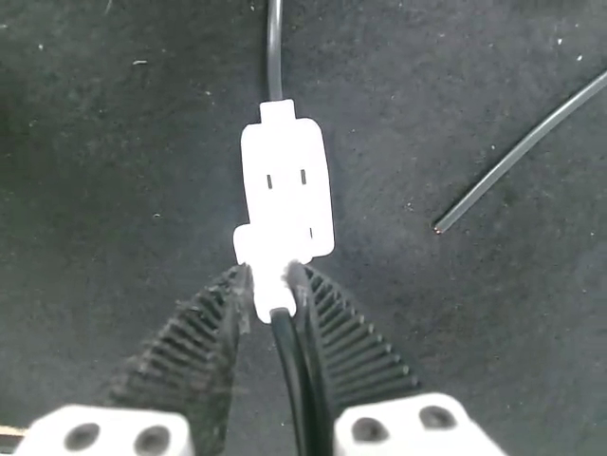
1. What distance separates pixel (190, 359) from the camera in centimetres?
9.2
2. Say the depth of the black cloth table at pixel (115, 142). (Unit: centimetres)
15.7
3. Please report the distance between the lens and pixel (561, 90). (Unit: centimetres)
16.3
